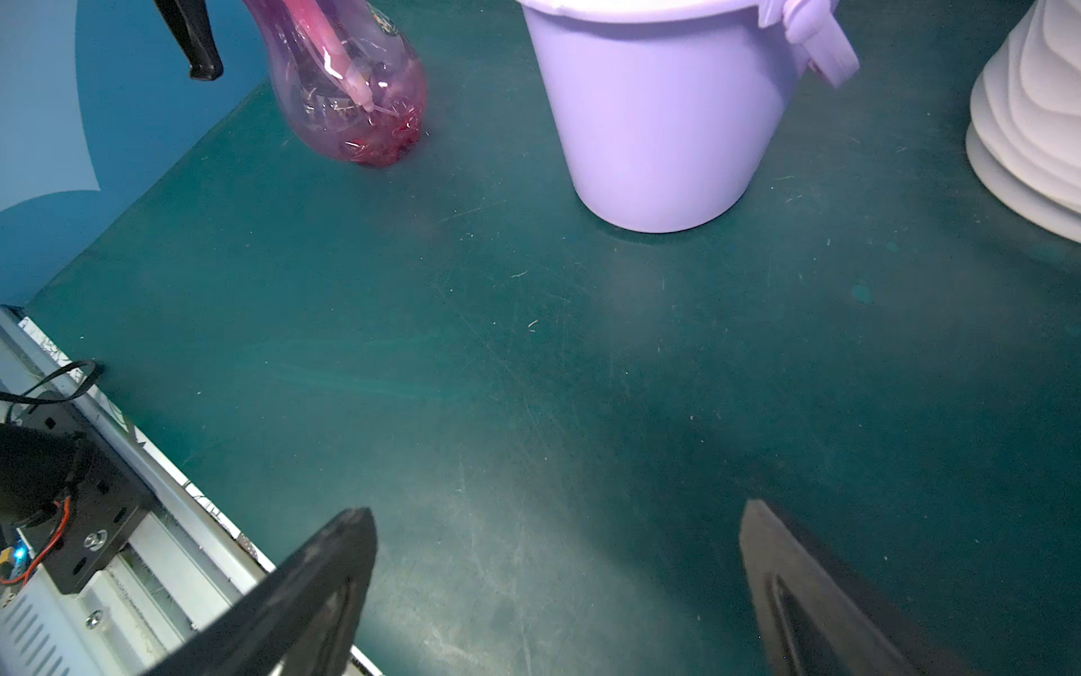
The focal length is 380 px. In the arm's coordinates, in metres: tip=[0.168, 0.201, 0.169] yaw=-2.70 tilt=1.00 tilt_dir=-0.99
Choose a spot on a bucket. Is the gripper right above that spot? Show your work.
Bucket: at (670, 80)
Where the gripper would land: (603, 549)
Offset right in the picture ≈ 0.056 m
Offset up in the picture ≈ 0.191 m
Picture right, in the arm's axes = (cos(yaw), sin(yaw)) = (cos(-2.70), sin(-2.70)) = (-0.904, -0.427)
Picture up, in the arm's axes = (-sin(yaw), cos(yaw)) = (0.427, -0.904)
Move = offset right · picture right + offset up · picture up = 0.056 · (-0.904, -0.427) + 0.191 · (0.427, -0.904) = (0.031, -0.197) m
Goal = tip + move = (0.168, 0.201) + (0.031, -0.197) = (0.199, 0.004) m
Distance to move = √(0.031² + (-0.197)²) = 0.199 m
Lined up (within 0.02 m)? 0.199 ≥ 0.02, so no
